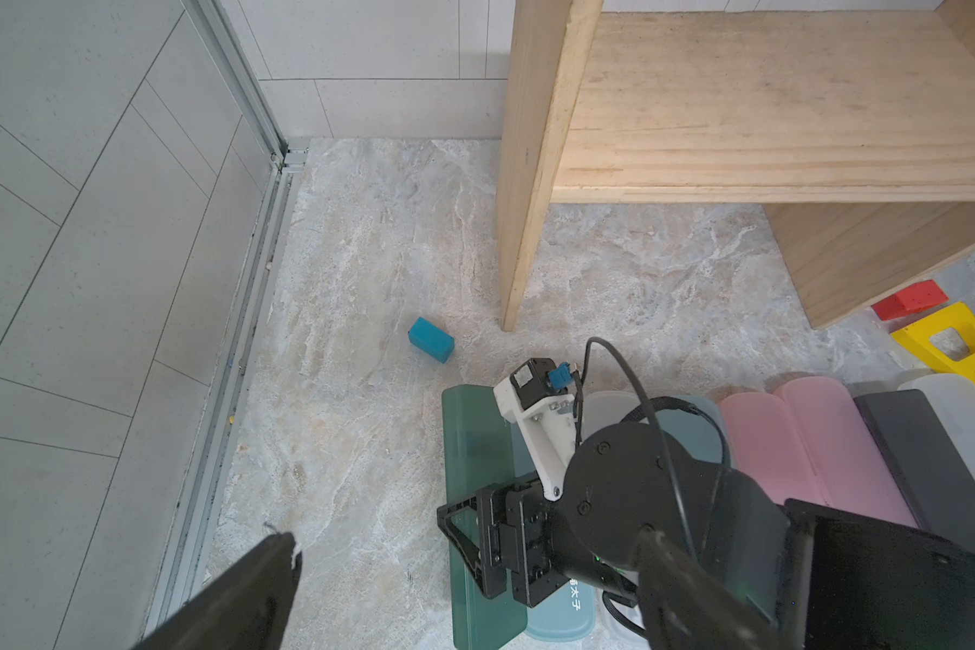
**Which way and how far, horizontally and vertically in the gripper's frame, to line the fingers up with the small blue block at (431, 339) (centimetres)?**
left 4.0, down 9.9

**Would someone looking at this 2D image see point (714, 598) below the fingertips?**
yes

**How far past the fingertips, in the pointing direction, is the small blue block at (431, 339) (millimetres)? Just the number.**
311

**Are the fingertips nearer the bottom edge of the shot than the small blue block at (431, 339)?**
yes

